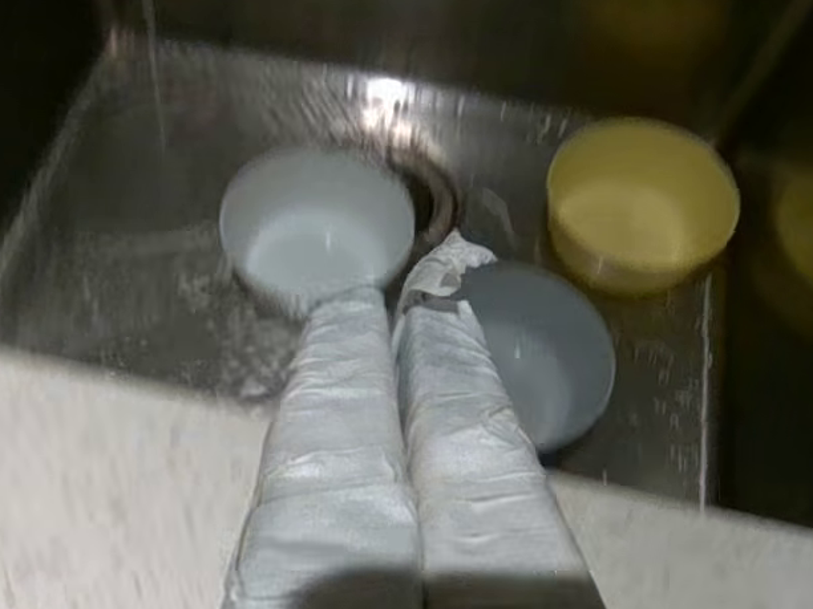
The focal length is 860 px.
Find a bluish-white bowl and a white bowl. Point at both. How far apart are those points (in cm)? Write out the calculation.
Bluish-white bowl: pixel (547, 350), depth ~ 52.2 cm
White bowl: pixel (315, 222), depth ~ 56.9 cm
Gap across the image ~ 16.6 cm
Depth gap = 56.9 - 52.2 = 4.7 cm
Straight-line distance = sqrt(gap across the image**2 + depth gap**2) = sqrt(16.6**2 + 4.7**2) = 17.3 cm
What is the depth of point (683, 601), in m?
0.245
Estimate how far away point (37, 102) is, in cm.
58.6
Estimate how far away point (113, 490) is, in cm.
25.9
